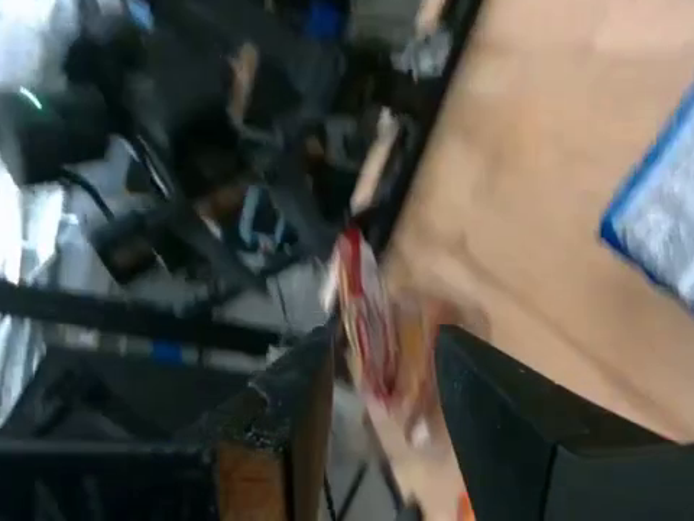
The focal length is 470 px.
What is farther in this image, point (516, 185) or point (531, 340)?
point (516, 185)

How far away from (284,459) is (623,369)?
275 millimetres

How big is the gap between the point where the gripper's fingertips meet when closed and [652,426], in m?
0.22

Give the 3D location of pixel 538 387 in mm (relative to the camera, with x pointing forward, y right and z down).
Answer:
(73, 30, 20)

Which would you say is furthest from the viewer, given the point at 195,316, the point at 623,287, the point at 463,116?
the point at 195,316

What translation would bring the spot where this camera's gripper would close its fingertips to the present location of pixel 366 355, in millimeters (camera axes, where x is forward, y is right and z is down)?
(298, 8, 63)

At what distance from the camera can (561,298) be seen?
1.065 feet

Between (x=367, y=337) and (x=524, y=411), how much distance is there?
13.25 inches

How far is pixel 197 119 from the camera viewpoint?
0.918ft

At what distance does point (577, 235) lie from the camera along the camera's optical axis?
324 millimetres

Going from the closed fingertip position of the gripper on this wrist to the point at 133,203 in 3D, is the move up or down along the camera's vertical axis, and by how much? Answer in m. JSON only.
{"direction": "up", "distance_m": 0.056}

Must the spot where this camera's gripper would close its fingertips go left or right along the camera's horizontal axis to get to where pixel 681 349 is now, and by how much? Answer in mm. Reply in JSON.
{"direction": "right", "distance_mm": 165}

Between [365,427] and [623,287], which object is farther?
[365,427]

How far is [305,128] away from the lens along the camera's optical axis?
0.33m

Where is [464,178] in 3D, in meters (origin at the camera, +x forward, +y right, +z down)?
(0.476, 0.119, -0.083)

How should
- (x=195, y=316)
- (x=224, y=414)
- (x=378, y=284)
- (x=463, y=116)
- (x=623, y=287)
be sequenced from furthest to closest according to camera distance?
(x=195, y=316), (x=463, y=116), (x=378, y=284), (x=623, y=287), (x=224, y=414)

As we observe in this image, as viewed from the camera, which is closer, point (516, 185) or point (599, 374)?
point (599, 374)

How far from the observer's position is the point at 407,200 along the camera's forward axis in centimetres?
59.5

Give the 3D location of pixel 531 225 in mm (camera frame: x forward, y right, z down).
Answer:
(370, 145, -28)

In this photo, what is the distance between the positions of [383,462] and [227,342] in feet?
0.80

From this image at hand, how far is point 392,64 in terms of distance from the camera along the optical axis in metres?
0.55

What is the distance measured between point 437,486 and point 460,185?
28.7 cm

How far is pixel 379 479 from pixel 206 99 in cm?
41.7

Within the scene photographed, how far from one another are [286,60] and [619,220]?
385 millimetres

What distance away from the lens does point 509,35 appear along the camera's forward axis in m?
0.45

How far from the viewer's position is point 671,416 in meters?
0.24

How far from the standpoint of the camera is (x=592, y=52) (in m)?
0.35
